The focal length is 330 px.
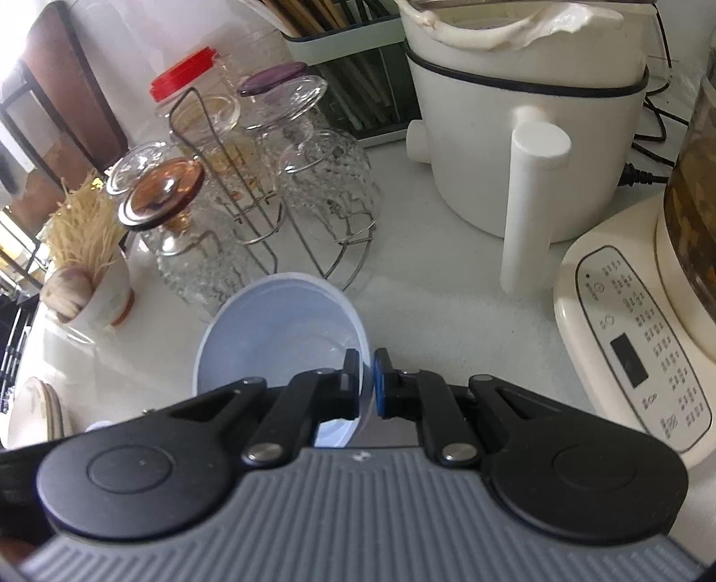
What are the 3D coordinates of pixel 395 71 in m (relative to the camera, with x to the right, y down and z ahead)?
(0.031, -0.191, 0.268)

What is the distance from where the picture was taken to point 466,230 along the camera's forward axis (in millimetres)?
249

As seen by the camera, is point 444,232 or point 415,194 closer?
point 444,232

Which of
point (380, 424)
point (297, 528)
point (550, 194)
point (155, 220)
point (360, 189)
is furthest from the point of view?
point (360, 189)

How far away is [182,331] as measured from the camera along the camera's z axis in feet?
0.893

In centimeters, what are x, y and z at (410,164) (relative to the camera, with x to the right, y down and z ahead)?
(4.6, -10.8, 30.5)

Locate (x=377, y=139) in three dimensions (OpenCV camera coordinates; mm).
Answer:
(15, -141, 321)

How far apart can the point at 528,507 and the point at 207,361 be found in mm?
172

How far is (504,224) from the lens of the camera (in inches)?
8.55

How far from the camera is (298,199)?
20.2cm

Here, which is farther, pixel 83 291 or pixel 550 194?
pixel 83 291

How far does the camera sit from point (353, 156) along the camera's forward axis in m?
0.207

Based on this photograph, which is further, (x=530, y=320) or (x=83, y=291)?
(x=83, y=291)

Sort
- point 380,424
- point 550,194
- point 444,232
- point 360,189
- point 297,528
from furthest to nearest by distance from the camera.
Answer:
1. point 444,232
2. point 360,189
3. point 380,424
4. point 550,194
5. point 297,528

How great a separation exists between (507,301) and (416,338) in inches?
2.62

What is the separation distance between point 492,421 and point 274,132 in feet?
0.621

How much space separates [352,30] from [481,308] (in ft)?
0.815

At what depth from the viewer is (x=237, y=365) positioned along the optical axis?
178mm

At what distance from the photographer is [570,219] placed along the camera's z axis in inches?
7.40

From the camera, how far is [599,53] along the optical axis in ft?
0.312

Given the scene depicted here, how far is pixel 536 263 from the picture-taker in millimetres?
165

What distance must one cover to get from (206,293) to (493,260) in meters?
0.203

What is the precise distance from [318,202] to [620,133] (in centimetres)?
19.5
